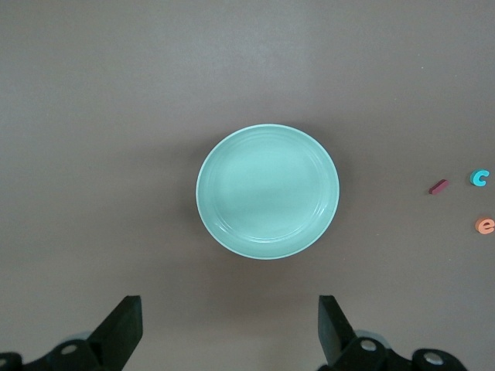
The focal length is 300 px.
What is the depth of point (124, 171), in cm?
42.3
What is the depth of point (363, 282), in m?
0.490
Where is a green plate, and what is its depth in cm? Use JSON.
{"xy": [267, 187], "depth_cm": 43.2}
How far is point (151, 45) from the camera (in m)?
0.376
